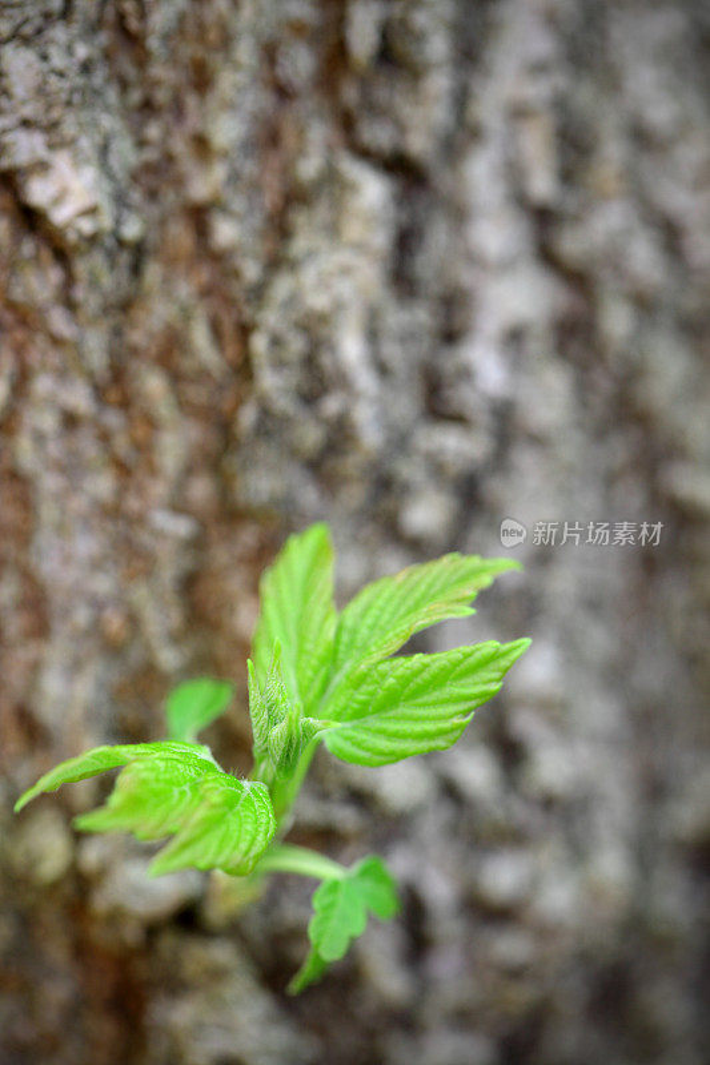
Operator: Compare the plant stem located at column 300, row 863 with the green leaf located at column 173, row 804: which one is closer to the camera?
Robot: the green leaf
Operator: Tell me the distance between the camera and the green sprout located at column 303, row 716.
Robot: 17.8 centimeters
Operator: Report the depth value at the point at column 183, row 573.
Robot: 23.6 centimeters
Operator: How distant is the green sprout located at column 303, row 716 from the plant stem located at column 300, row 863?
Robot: 3.7 centimeters
